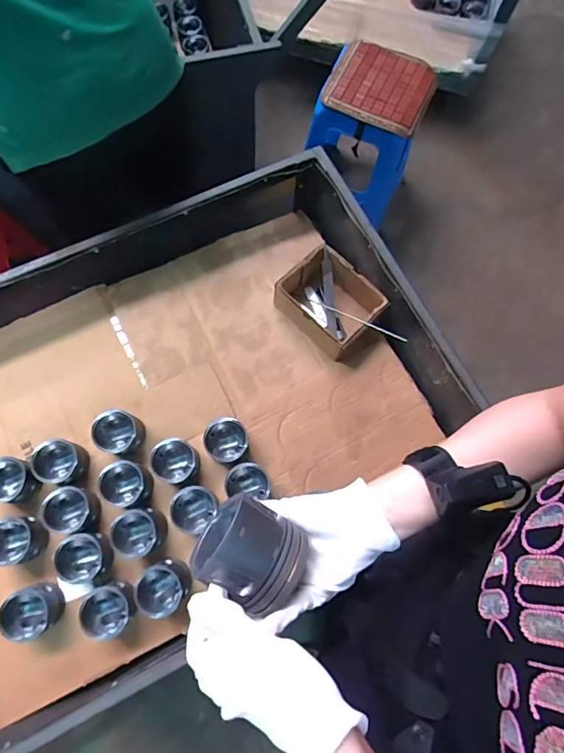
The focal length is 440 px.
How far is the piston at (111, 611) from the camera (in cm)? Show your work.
Opposite edges: (109, 583), (108, 640)
Real span ≈ 10.5 cm
Apparent span = √((109 − 108)² + (640 − 583)²) = 57 px
Depth = focal length × real span / apparent span = 440 × 10.5 / 57 = 81.1 cm
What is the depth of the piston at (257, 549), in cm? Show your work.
Opposite edges: (205, 526), (298, 589)
Real span ≈ 10.2 cm
Apparent span = √((298 − 205)² + (589 − 526)²) = 112 px
Depth = focal length × real span / apparent span = 440 × 10.2 / 112 = 40.1 cm
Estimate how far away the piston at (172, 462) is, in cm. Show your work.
Opposite edges: (150, 463), (200, 463)
Real span ≈ 10.0 cm
Apparent span = 200 − 150 = 50 px
Depth = focal length × real span / apparent span = 440 × 10.0 / 50 = 88.0 cm
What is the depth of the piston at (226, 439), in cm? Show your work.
Opposite edges: (227, 417), (227, 467)
Real span ≈ 10.1 cm
Apparent span = 467 − 417 = 50 px
Depth = focal length × real span / apparent span = 440 × 10.1 / 50 = 88.9 cm
